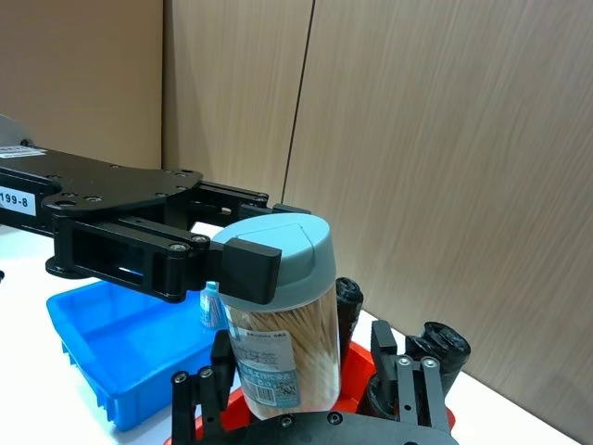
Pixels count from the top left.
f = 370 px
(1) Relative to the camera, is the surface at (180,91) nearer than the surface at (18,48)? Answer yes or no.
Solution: No
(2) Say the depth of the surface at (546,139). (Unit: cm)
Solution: 41.2 centimeters
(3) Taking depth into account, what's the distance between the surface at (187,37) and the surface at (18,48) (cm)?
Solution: 30.1 centimeters
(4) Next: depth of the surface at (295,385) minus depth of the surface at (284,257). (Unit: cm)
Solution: 3.5 centimeters
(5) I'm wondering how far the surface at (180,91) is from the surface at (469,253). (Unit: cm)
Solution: 68.8 centimeters
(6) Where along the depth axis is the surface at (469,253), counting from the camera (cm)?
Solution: 49.7 centimeters
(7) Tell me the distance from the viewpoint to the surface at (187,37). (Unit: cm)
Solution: 76.6 centimeters
